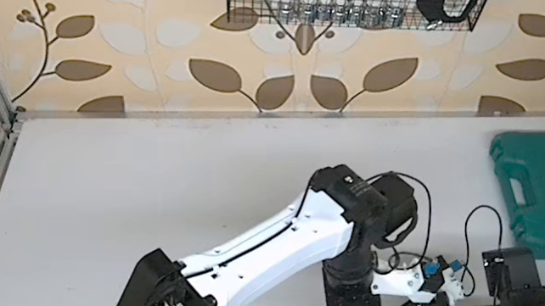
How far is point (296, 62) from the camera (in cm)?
116.7
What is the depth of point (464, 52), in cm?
114.9
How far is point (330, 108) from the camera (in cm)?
126.0
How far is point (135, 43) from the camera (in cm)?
113.1
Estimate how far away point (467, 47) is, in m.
1.140
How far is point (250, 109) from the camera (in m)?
1.262
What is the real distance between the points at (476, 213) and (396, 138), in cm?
35.6
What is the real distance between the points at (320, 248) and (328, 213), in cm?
3.7
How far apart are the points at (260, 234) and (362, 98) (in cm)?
70.7
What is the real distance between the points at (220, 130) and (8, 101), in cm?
43.0
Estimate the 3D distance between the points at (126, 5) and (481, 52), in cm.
64.2
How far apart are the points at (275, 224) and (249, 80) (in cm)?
64.2
